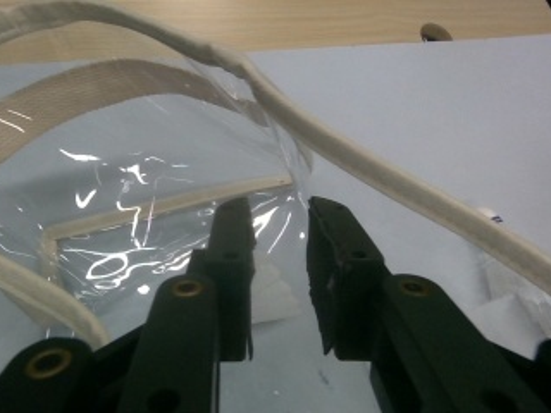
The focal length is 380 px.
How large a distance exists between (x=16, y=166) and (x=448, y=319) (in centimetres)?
27.8

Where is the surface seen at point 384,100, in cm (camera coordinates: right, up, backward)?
(10.8, 10.6, -38.4)

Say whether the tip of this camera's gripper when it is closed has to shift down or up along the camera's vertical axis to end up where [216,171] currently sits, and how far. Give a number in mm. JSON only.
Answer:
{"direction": "up", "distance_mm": 36}

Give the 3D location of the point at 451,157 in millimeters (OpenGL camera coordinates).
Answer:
(177, 50, -392)

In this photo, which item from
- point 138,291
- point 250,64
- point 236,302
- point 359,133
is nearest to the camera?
point 236,302

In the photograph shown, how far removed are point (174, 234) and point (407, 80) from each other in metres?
0.294

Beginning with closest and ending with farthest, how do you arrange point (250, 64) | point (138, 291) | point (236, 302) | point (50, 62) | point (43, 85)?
point (236, 302) → point (250, 64) → point (43, 85) → point (138, 291) → point (50, 62)

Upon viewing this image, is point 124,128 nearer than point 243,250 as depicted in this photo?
No

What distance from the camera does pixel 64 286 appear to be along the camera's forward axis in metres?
0.231

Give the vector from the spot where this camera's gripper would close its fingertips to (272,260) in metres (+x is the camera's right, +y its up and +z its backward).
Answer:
(-0.002, -0.034, -0.176)

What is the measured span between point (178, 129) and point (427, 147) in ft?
0.807

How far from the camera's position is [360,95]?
1.229 ft

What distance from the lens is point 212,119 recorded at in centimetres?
30.8

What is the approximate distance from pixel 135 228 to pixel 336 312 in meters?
0.210

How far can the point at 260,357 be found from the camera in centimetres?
26.5

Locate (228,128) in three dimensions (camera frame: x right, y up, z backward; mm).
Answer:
(-40, 65, -310)

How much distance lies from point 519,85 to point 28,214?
531mm

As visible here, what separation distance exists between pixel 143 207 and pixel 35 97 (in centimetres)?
10.6

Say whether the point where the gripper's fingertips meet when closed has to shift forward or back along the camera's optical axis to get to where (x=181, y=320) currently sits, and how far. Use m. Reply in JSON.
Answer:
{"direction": "back", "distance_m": 0.053}

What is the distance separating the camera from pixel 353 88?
1.228 ft

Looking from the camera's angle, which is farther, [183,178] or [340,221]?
[183,178]

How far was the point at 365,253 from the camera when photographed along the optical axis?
8.1cm

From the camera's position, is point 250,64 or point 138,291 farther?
point 138,291

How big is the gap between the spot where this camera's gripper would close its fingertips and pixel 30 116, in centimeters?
15.0

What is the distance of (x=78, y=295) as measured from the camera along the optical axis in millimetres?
233

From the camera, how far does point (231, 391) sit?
0.827 feet

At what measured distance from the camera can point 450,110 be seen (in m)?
0.413
